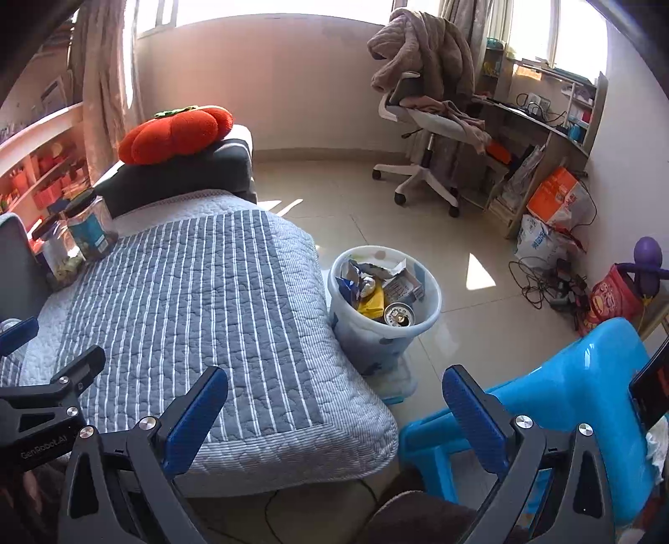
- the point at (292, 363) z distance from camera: 330 millimeters
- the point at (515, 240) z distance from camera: 1219 millimeters
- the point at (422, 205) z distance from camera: 1294 millimeters
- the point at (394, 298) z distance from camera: 425 millimeters
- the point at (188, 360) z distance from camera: 310 millimeters
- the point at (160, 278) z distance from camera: 407 millimeters
